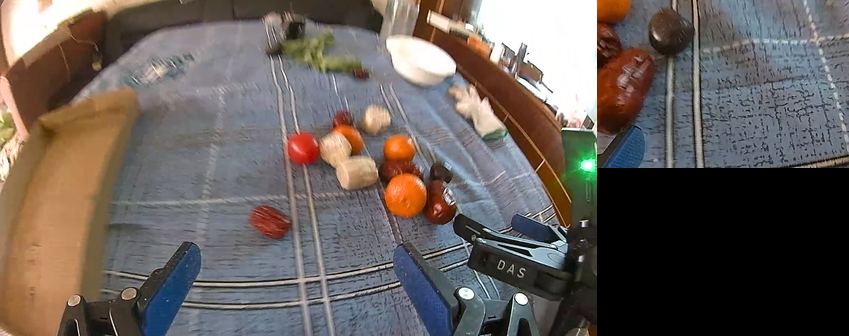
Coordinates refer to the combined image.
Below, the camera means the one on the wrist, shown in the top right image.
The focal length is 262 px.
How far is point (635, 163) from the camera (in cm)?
9.4
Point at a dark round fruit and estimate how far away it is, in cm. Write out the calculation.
Location: (670, 31)
Edge pixels: (655, 50), (682, 16)
Size in the image = sqrt((682 - 655)^2 + (50 - 16)^2) = 43 px
Physical size: about 2.3 cm
Distance from the camera = focal length * physical size / size in the image = 262 * 2.3 / 43 = 14.0 cm
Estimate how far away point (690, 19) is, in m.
0.156
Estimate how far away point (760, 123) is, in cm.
12.0
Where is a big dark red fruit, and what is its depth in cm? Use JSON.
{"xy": [618, 90], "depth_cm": 10.8}
